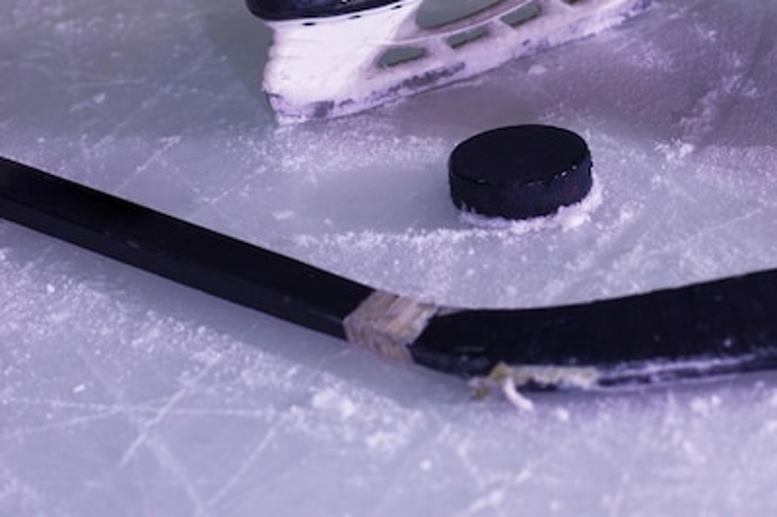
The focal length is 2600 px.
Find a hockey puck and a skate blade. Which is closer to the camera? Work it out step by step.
Hockey puck: at (519, 172), depth ≈ 134.8 cm
Skate blade: at (496, 34), depth ≈ 152.0 cm
Comparison: 134.8 < 152.0
Closer: hockey puck
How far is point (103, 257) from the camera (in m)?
1.347
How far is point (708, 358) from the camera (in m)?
1.207
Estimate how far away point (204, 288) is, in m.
1.298
